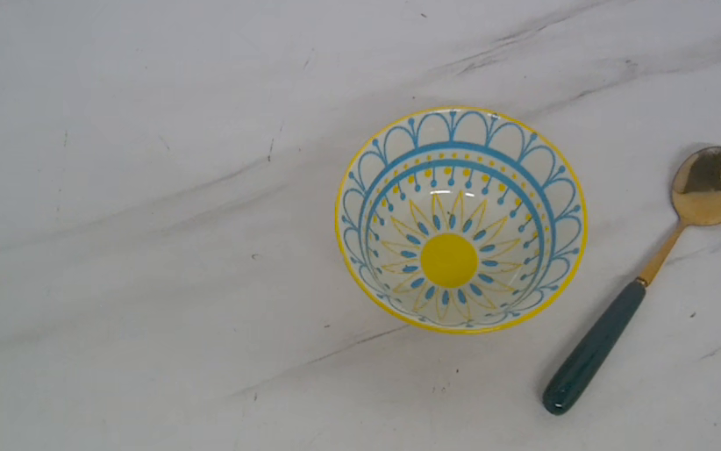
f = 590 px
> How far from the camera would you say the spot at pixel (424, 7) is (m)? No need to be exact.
Roughly 0.43 metres from the viewpoint.
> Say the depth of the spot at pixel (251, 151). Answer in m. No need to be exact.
Maybe 0.37 metres.
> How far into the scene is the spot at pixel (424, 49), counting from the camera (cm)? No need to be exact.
Approximately 41 centimetres.
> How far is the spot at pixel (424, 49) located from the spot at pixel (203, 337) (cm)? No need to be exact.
Close to 23 centimetres.
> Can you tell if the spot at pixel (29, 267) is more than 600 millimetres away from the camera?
No
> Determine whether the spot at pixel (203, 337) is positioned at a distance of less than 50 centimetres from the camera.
Yes
